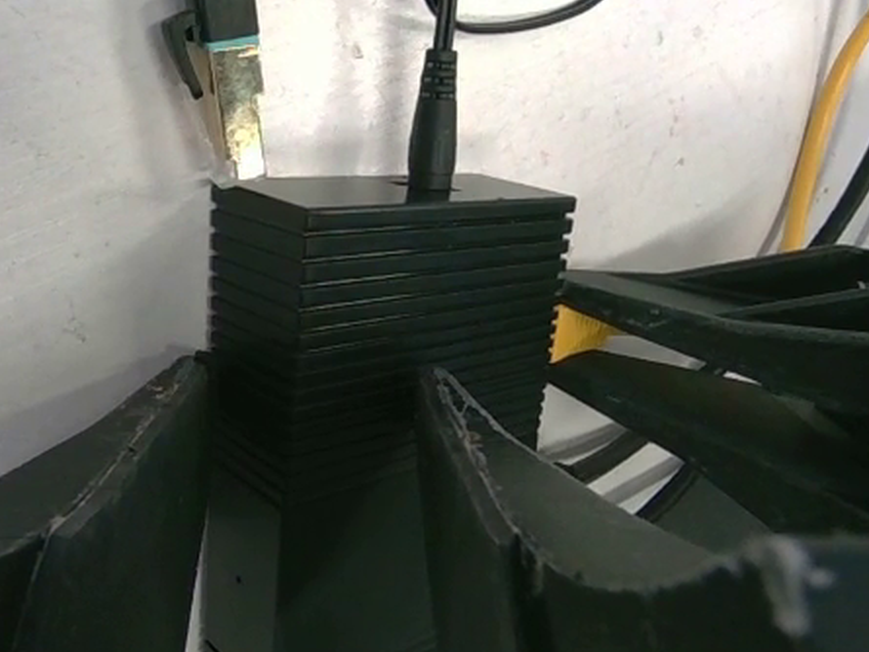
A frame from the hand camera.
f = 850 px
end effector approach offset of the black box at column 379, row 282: 0.7 cm
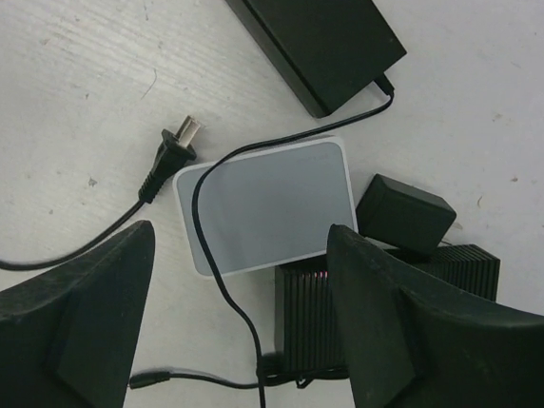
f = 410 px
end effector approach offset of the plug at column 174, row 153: 7.8 cm
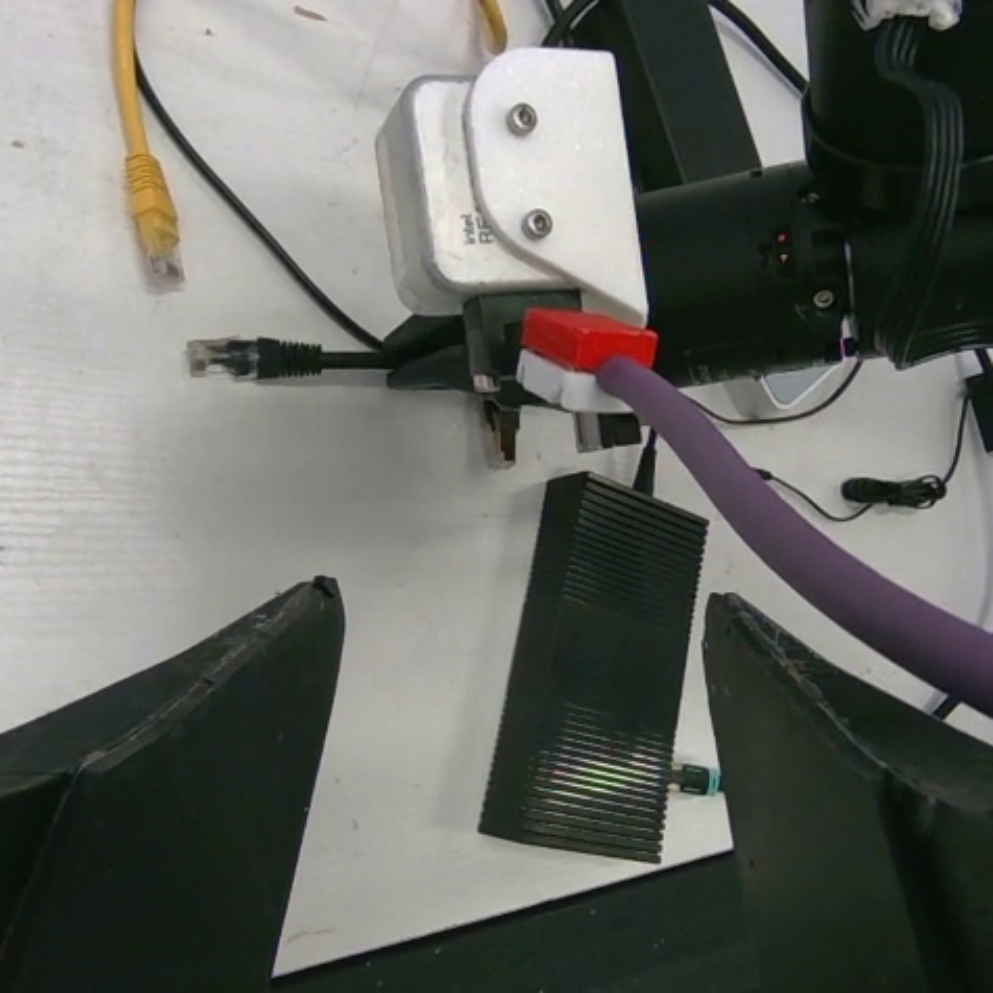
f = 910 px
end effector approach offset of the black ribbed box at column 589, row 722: 6.8 cm
